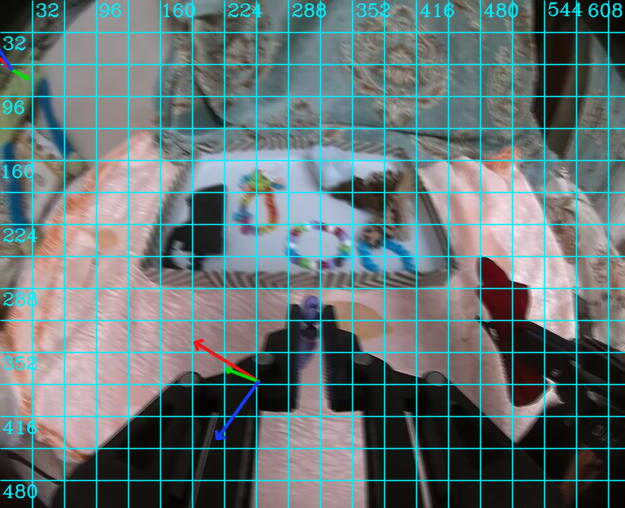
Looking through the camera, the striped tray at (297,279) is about 21.5 centimetres away.
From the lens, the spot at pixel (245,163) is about 34.4 centimetres away.
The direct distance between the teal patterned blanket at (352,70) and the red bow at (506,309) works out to 41.9 centimetres.
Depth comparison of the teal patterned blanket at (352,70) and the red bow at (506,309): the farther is the teal patterned blanket.
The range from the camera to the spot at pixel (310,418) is 16.3 centimetres.
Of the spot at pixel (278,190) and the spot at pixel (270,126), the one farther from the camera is the spot at pixel (270,126).
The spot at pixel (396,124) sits 37.4 centimetres from the camera.
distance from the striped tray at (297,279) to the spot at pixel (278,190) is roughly 14.8 centimetres
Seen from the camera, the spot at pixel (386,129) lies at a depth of 38.7 centimetres.
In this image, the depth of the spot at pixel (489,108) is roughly 33.2 centimetres.
